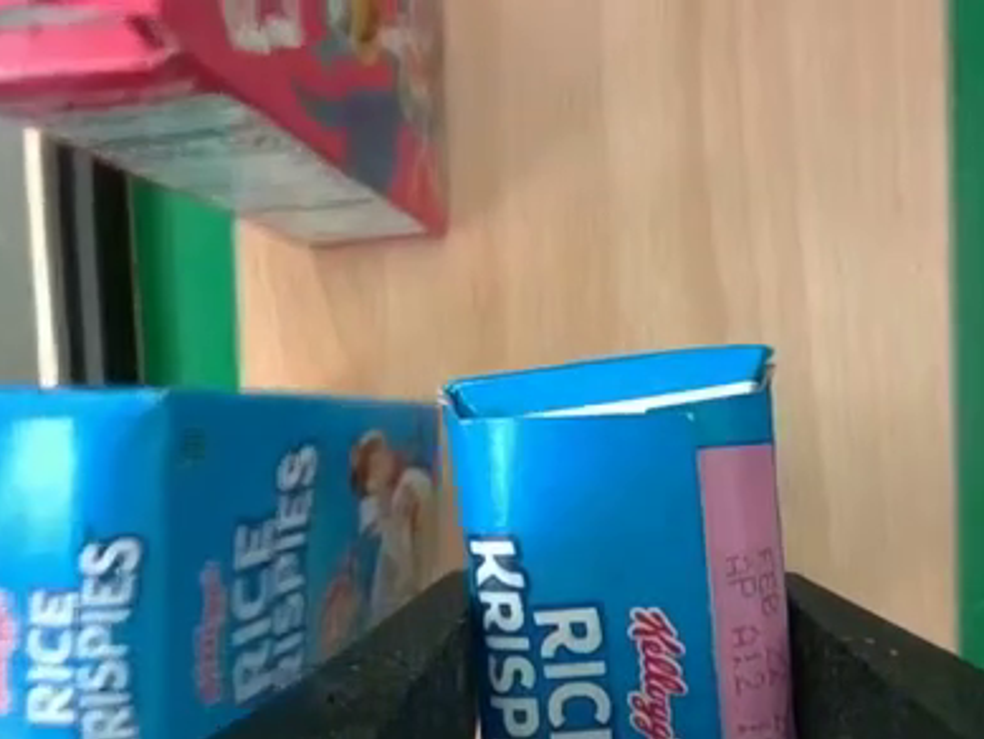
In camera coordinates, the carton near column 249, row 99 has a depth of 129 mm.
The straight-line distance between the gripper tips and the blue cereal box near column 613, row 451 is 31 mm.
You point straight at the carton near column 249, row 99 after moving 58 mm left and 65 mm up.
